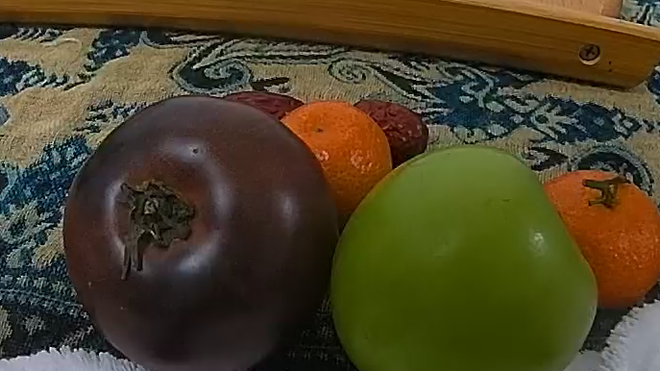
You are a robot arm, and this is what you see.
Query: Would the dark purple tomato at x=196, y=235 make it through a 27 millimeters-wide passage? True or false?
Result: false
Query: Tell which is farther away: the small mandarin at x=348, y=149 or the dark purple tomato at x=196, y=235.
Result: the small mandarin
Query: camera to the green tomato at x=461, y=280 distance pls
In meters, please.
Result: 0.137 meters
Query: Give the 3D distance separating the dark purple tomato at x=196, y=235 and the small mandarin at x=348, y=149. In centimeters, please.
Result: 5.8 centimeters
